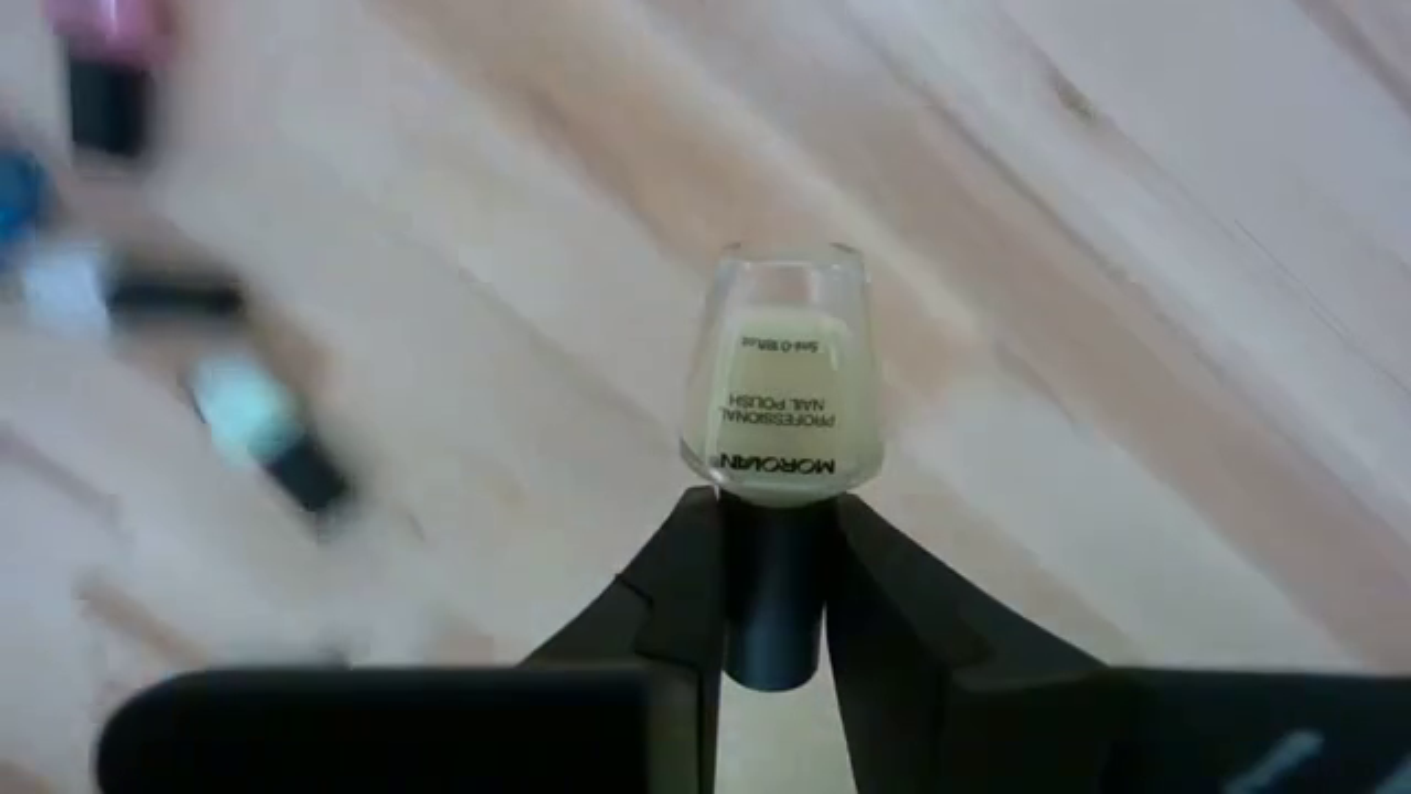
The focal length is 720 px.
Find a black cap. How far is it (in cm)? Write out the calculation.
Pixel: (111, 84)
Edge pixels: (103, 150), (109, 59)
Size in the image = √((109 − 103)² + (150 − 59)²) = 91 px
Physical size ≈ 2.4 cm
Distance = focal length × physical size ÷ size in the image = 720 × 2.4 ÷ 91 = 19.0 cm
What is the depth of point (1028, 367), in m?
0.216
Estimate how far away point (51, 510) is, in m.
0.232
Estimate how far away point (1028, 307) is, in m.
0.211
